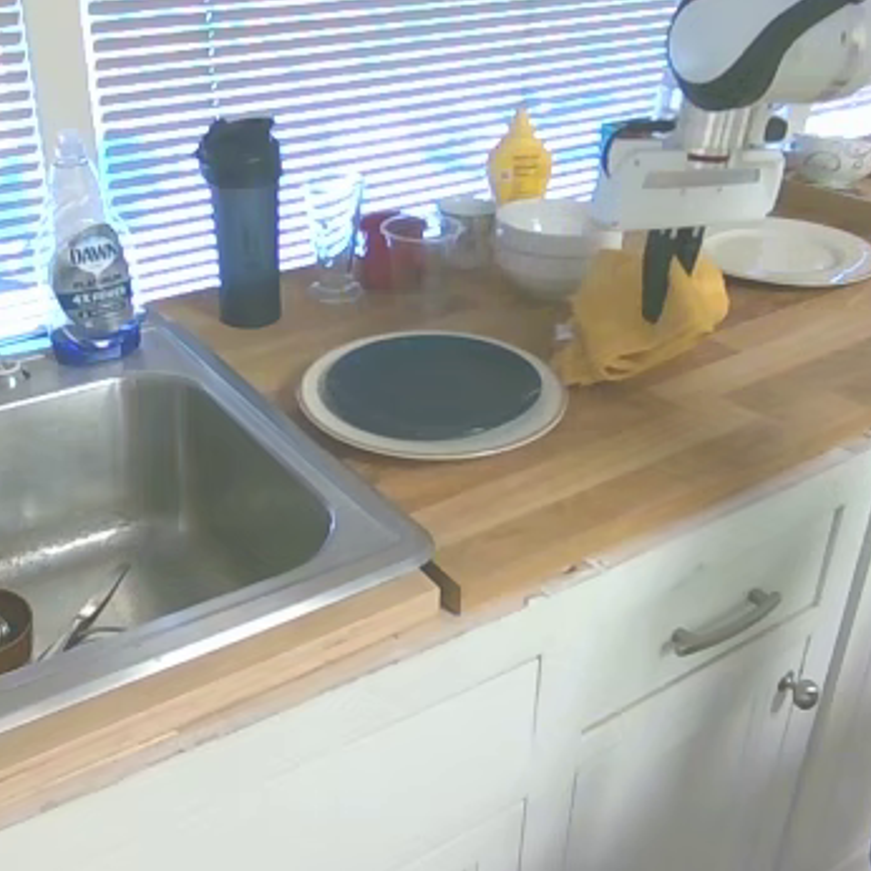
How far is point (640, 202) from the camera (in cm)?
89.2
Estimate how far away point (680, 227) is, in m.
0.933
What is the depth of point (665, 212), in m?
0.908
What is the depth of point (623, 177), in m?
0.873
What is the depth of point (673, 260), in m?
0.946
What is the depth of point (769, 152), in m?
0.915
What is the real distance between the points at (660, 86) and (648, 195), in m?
0.097
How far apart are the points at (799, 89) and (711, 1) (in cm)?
10.1
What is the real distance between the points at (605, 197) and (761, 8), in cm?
21.7
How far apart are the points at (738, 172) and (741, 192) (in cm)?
2.0
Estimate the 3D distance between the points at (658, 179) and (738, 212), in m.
0.110
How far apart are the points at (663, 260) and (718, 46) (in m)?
0.256
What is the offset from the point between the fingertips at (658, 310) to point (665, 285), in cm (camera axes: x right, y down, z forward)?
-0.2, -2.3, -2.5
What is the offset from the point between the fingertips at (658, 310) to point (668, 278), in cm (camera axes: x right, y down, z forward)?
0.0, -3.0, -2.8
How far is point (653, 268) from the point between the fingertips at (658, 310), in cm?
4.9
